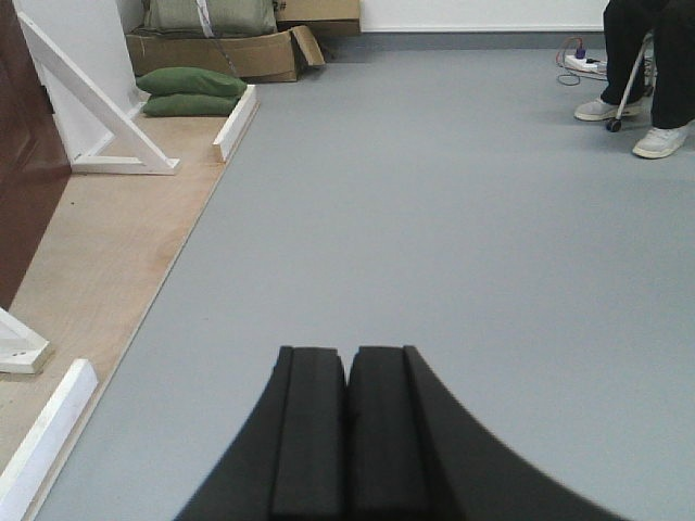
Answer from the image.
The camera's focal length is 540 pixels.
Could you estimate how far the door at pixel column 22, row 163 is from the camera?
A. 1.7 m B. 0.8 m
A
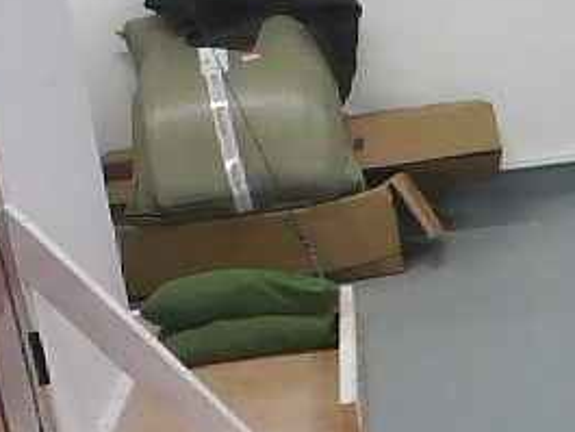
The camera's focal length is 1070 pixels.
Could you estimate how far pixel column 346, row 398 is from the camera?
A. 1.0 m B. 2.1 m
B
